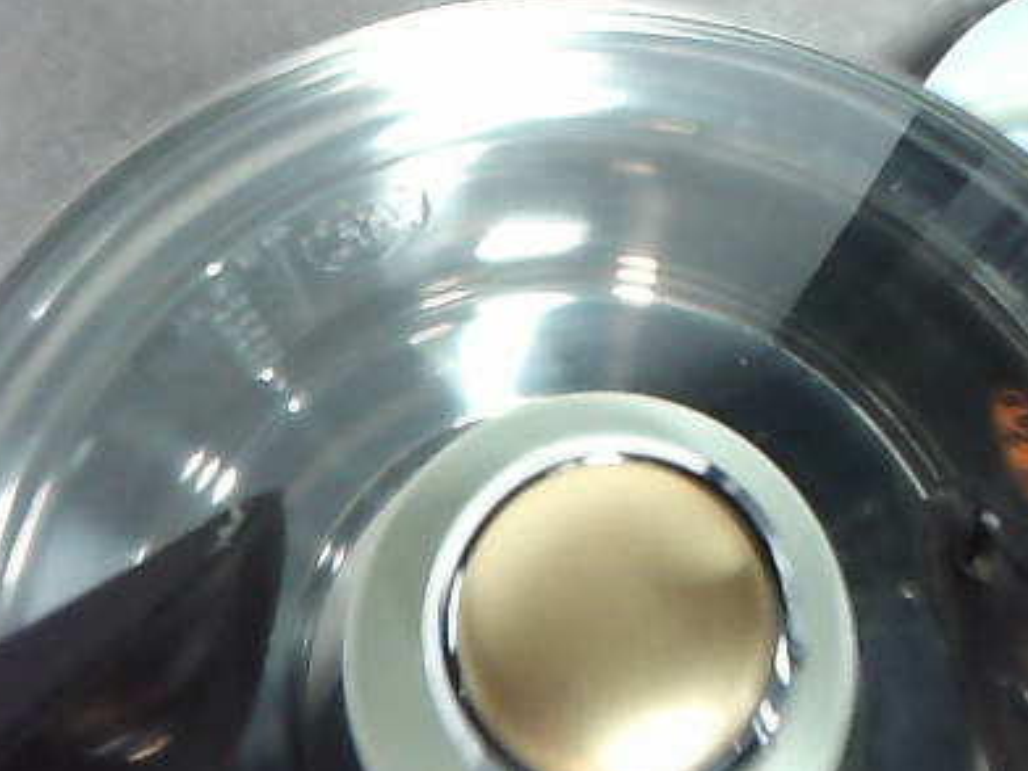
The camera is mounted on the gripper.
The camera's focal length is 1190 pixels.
Question: Test: the knob width greater than 2 in? Yes or no?
Answer: No.

Question: Checking: how far is the knob from my camera right now in inches? Round it. Tell me briefly.
Answer: About 5 in from the camera.

